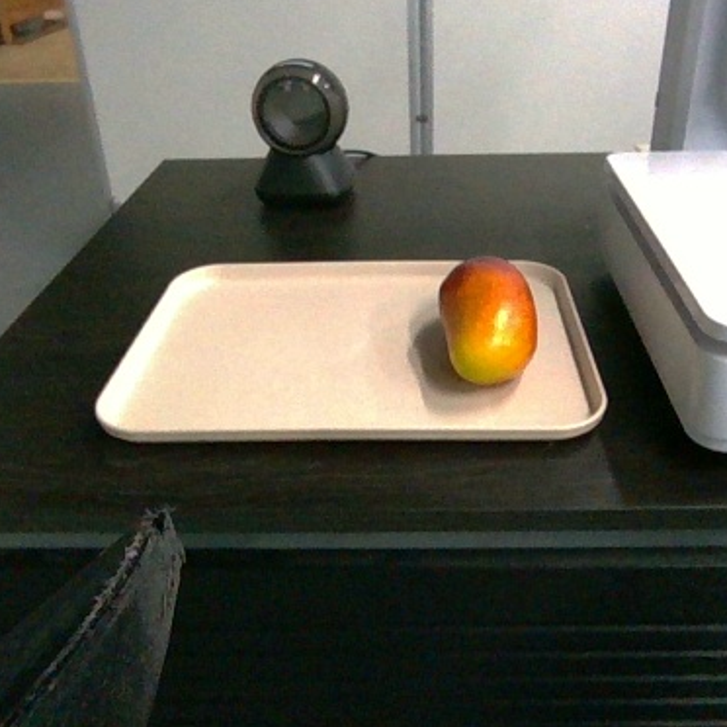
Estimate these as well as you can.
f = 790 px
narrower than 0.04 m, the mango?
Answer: No
